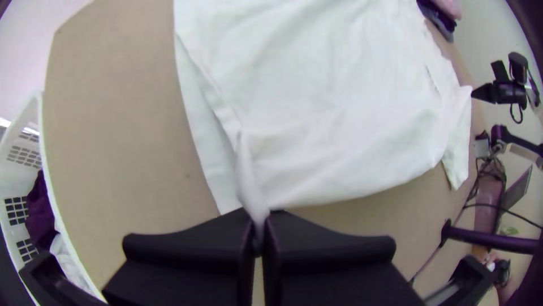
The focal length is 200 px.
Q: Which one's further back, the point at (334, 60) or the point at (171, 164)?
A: The point at (334, 60).
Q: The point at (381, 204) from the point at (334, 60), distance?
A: Roughly 20.6 centimetres.
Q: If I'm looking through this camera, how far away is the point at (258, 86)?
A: Roughly 20.7 centimetres.
